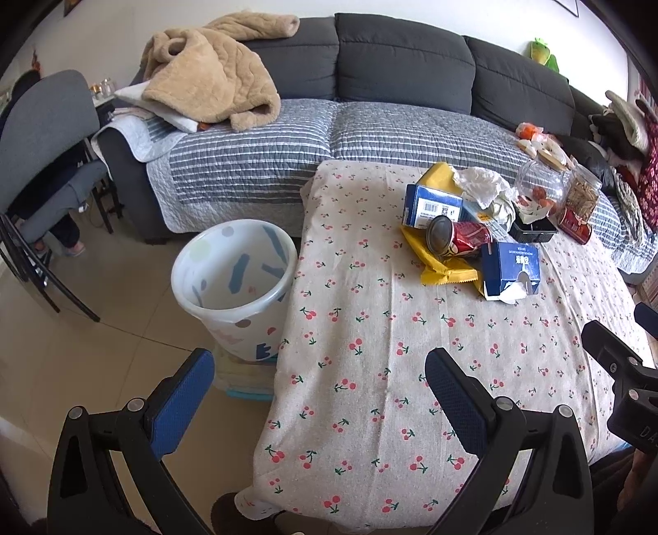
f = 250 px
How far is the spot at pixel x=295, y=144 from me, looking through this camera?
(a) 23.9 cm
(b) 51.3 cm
(b) 51.3 cm
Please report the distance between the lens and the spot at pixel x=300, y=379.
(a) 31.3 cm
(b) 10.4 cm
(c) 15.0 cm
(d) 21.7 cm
(d) 21.7 cm
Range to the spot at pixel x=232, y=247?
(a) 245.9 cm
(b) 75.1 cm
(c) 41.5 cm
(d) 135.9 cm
(c) 41.5 cm
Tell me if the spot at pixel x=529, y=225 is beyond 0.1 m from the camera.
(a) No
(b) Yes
(b) Yes
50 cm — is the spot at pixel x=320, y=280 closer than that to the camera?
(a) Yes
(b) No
(a) Yes
